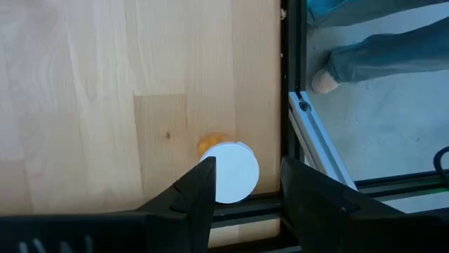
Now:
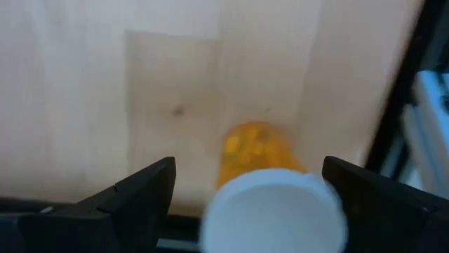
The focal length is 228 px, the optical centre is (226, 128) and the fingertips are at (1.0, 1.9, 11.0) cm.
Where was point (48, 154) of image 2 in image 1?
[84, 179]
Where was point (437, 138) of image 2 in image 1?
[301, 122]
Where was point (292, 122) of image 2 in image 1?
[233, 129]
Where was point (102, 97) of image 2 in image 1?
[120, 137]
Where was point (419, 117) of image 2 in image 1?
[293, 114]
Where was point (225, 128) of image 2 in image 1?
[197, 140]
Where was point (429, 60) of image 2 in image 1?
[291, 86]
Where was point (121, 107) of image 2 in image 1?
[132, 140]
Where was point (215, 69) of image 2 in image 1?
[186, 109]
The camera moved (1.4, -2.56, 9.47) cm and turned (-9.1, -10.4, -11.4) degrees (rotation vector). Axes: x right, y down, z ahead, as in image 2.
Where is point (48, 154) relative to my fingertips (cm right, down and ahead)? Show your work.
In image 1: (84, 179)
Lens distortion: small
Corrected for the turn = (84, 179) rotated by (9.1, 10.4, 11.4) degrees = (134, 117)
Disparity in x = 134 - 48 = 86 px
Pixels from centre = 134 - 226 = -92 px
Depth = (focal length × move right - pixels from centre × move ahead) / disparity = (228 × 1.4 - (-92) × 9.47) / 86 = (319.2 - (-871.24)) / 86 = 1190.44 / 86 = 13.8 cm
Right of the camera ≈ -11.0 cm
Down from the camera ≈ 1.6 cm
Offset = (right, down, depth) - fingertips = (-11.0, 1.6, 13.8) - (1.0, 1.9, 11.0) = (-12.0, -0.3, 2.8) cm
Between the fingers? no
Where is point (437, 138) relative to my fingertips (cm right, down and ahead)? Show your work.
In image 1: (301, 122)
Lens distortion: small
Corrected for the turn = (301, 122) rotated by (9.1, 10.4, 11.4) degrees = (355, 104)
Disparity in x = 355 - 437 = -82 px
Pixels from centre = 355 - 226 = 129 px
Depth = (focal length × move right - pixels from centre × move ahead) / disparity = (228 × 1.4 - 129 × 9.47) / (-82) = (319.2 - 1221.63) / (-82) = -902.43 / (-82) = 11.0 cm
Right of the camera = (x - centre x) × depth / focal length = (437 - 226) × 11.0 / 228 = 10.2 cm
Down from the camera = (y - centre y) × depth / focal length = (138 - 128) × 11.0 / 228 = 0.5 cm
Offset = (right, down, depth) - fingertips = (10.2, 0.5, 11.0) - (1.0, 1.9, 11.0) = (9.2, -1.4, 0.0) cm
Between the fingers? no
